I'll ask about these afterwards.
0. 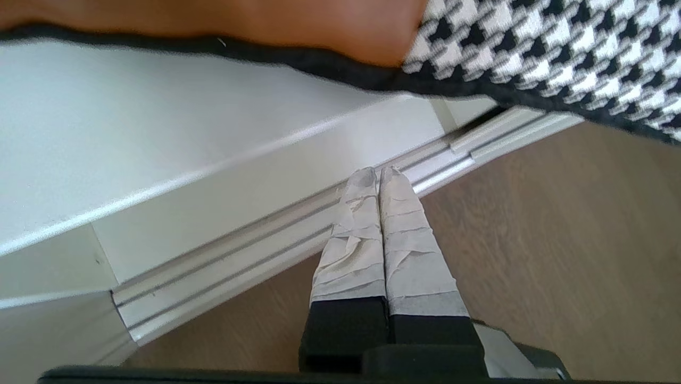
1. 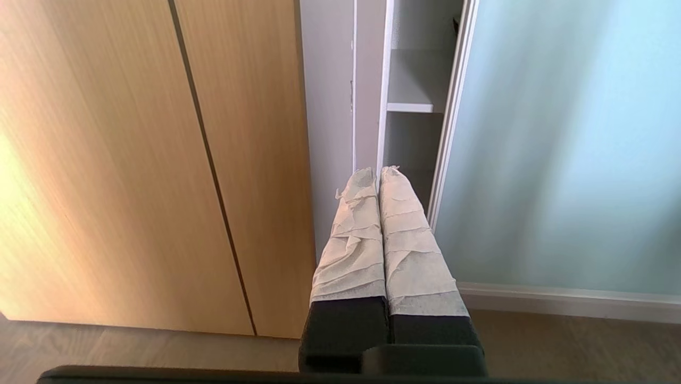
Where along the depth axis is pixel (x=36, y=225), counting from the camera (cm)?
72.1

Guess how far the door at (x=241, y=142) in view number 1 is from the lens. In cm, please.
57.4

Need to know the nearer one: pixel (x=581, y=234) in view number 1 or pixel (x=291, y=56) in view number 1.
pixel (x=291, y=56) in view number 1

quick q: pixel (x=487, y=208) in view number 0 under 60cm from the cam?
No

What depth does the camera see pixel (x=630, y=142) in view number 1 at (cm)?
66.8

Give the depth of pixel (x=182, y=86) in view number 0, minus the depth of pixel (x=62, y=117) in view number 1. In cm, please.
-34.1

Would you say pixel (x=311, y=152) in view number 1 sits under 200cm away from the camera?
Yes

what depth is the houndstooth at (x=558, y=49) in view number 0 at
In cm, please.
19.1

